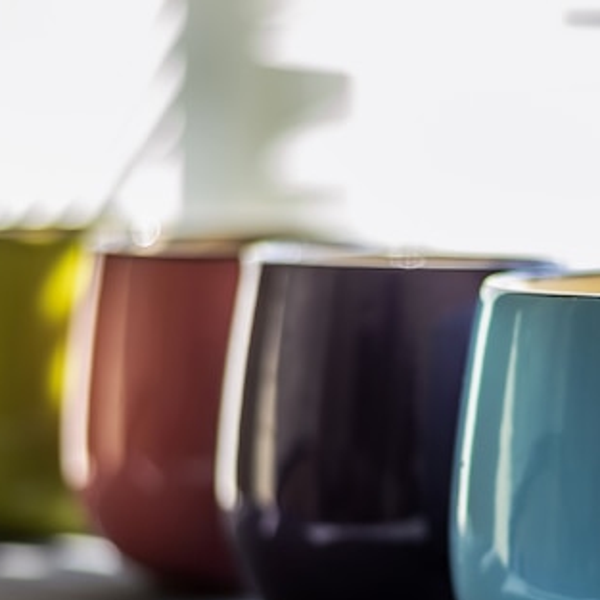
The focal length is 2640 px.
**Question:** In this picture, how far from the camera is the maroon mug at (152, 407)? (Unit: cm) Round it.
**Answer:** Somewhere near 76cm.

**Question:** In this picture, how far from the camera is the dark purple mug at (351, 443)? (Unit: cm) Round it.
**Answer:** Somewhere near 68cm.

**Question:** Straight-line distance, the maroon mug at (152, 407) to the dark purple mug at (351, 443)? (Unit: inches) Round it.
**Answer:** They're about 4in apart.

